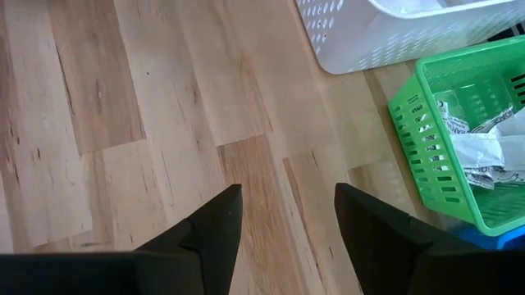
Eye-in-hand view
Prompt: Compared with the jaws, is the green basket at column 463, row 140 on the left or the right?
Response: Right

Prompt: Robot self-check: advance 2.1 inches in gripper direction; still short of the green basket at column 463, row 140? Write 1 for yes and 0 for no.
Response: 1

